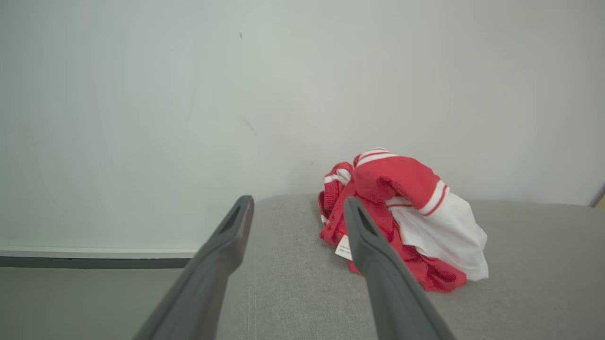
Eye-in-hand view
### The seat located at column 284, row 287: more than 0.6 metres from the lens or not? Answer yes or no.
No

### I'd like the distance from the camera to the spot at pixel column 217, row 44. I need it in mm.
It's about 417 millimetres away.

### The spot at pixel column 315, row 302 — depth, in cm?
About 24.5 centimetres.

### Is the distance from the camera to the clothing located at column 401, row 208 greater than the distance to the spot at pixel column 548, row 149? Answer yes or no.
No

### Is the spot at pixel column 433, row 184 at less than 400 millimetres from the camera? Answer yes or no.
Yes

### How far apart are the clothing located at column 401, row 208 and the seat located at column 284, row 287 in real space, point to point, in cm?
Best guess: 16.7 centimetres.

